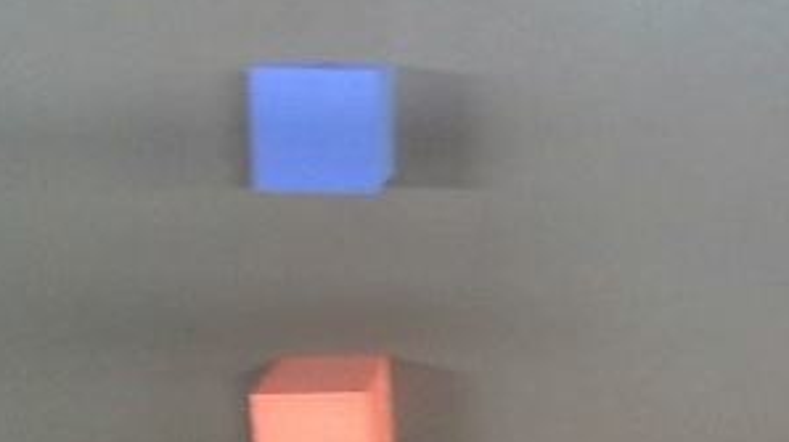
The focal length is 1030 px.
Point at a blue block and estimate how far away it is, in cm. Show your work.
Position in the image: (319, 120)
Opposite edges: (323, 67), (323, 191)
Size in the image = 191 - 67 = 124 px
Real size: about 6.0 cm
Depth = focal length * real size / size in the image = 1030 * 6.0 / 124 = 49.8 cm
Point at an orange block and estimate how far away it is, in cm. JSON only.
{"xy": [319, 406], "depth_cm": 53.3}
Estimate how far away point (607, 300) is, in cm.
57.7
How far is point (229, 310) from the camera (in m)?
0.58
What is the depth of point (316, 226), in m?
0.57
